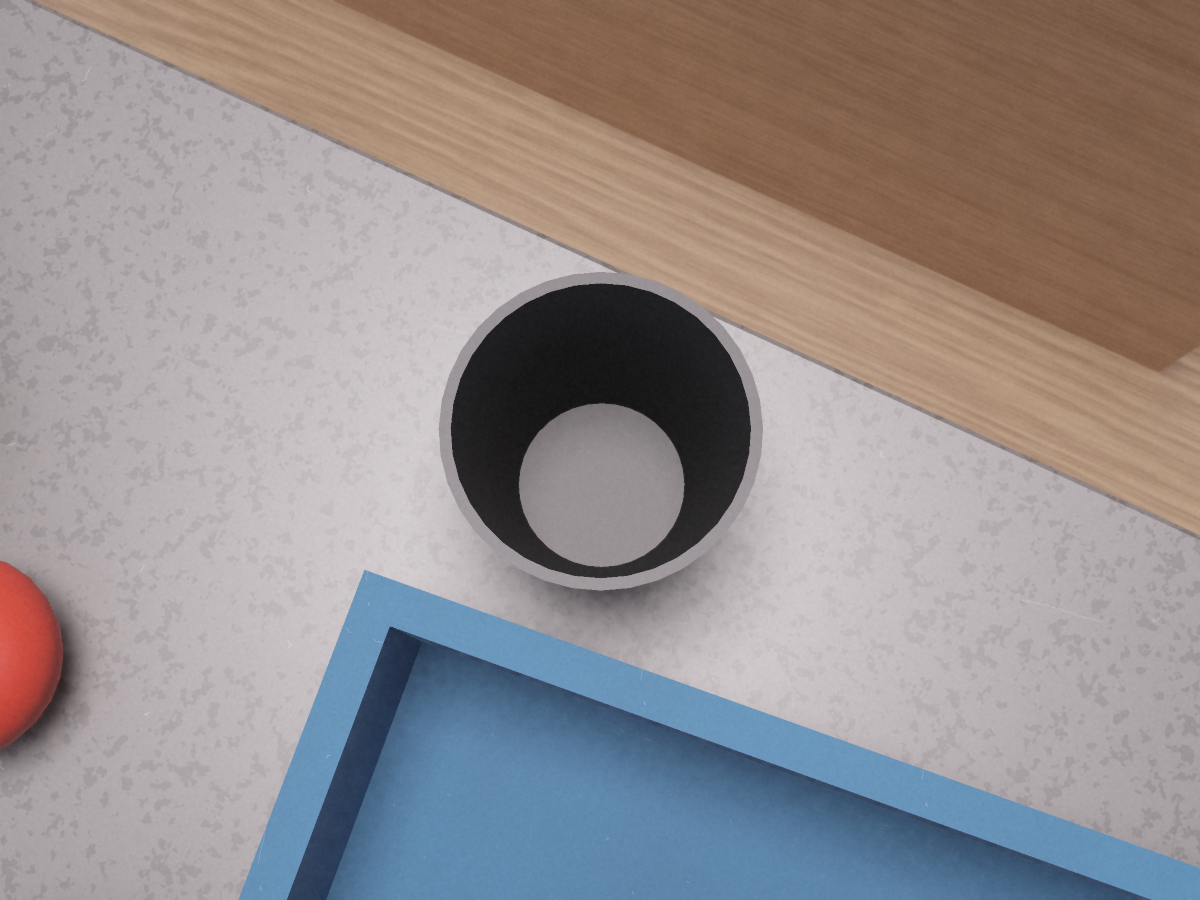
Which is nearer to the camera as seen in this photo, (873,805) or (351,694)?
(351,694)

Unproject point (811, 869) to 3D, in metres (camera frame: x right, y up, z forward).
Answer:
(0.062, -0.123, 0.459)

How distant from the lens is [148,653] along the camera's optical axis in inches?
18.65

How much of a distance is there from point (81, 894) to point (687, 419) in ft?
0.744

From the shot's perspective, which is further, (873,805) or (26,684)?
(873,805)

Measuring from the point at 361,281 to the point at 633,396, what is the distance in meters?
0.096

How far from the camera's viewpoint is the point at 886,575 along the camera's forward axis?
0.477 meters

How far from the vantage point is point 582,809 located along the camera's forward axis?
0.462 metres

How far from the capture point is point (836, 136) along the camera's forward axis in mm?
1154

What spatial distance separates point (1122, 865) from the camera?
0.389m

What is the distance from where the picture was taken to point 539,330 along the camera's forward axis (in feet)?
1.363

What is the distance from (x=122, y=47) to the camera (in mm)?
508

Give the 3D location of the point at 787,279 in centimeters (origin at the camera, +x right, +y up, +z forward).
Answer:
(15.8, 14.3, 131.6)

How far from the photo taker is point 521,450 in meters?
0.474

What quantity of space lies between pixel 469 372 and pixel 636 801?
14.7 centimetres

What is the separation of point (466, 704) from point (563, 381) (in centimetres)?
10.1

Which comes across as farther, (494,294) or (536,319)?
(494,294)
